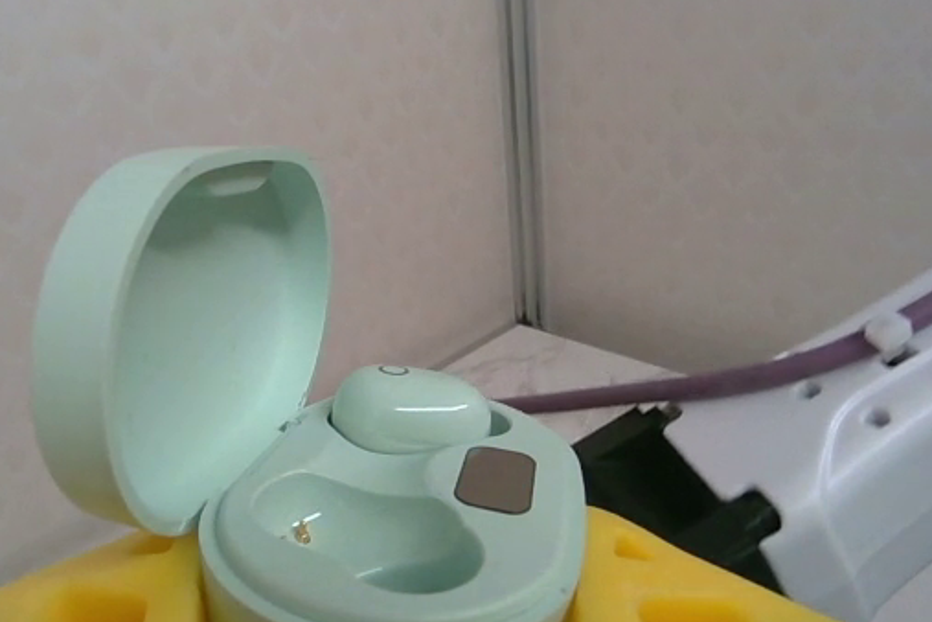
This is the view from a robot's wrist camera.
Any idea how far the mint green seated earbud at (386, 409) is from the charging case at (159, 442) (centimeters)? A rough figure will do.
3 centimeters
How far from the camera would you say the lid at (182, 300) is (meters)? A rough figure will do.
0.08 meters
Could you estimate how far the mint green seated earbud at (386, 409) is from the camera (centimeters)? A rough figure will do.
9 centimeters
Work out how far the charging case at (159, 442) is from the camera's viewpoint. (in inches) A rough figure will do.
3 inches
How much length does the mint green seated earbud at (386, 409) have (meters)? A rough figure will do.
0.02 meters
